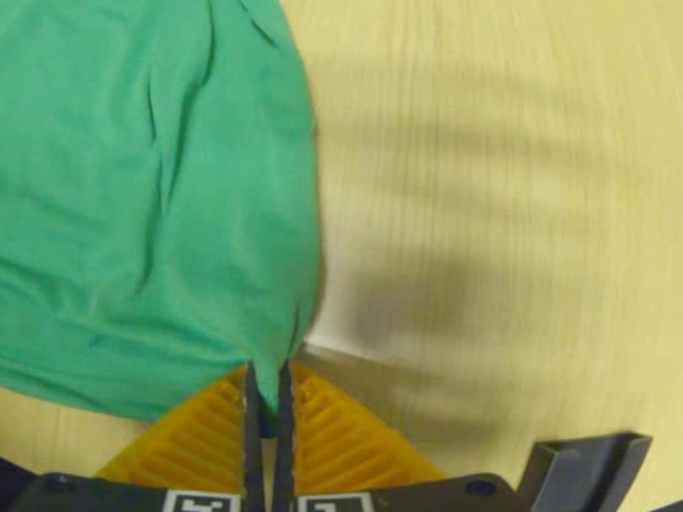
[INFO] camera-to-green shirt at (x=100, y=133) distance: 18.5 centimeters
[INFO] nearer item, the point at (x=436, y=249) vs the point at (x=149, y=456): the point at (x=149, y=456)
[INFO] camera range to the wooden table at (x=573, y=105): 19.5 centimeters
[INFO] spatial distance the wooden table at (x=573, y=105) to the green shirt at (x=100, y=133): 23.0 centimeters
[INFO] depth of the point at (x=163, y=285): 17.5 centimeters
[INFO] the point at (x=400, y=229) depth from viewpoint: 18.6 centimeters
[INFO] the point at (x=529, y=142) camera distance: 19.2 centimeters
